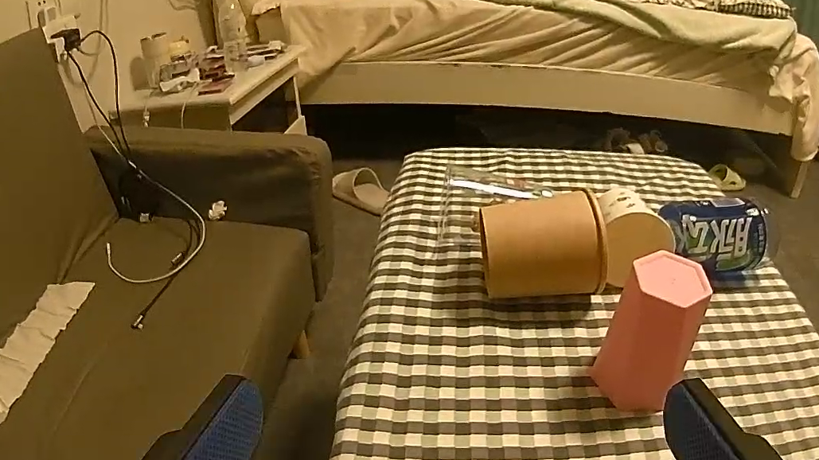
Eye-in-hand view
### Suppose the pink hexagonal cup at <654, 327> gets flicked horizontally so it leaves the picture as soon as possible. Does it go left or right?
right

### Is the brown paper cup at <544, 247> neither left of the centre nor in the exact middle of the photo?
yes

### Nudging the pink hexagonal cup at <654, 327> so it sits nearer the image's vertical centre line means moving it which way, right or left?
left

